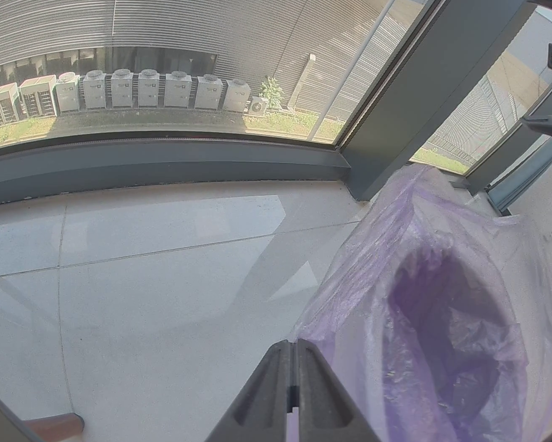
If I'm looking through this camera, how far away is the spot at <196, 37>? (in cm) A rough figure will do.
29cm
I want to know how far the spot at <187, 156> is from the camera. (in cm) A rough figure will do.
36cm
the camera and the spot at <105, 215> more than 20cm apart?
yes
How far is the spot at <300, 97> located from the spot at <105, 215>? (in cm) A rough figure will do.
44cm
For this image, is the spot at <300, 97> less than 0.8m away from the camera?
yes
